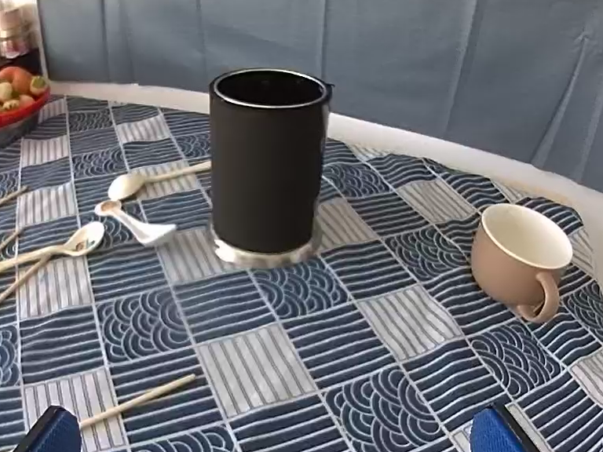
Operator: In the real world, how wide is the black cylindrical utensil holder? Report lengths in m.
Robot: approximately 0.100 meters
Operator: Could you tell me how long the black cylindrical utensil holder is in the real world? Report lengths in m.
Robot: approximately 0.191 meters
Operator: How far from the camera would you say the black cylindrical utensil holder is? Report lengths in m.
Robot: approximately 0.396 meters
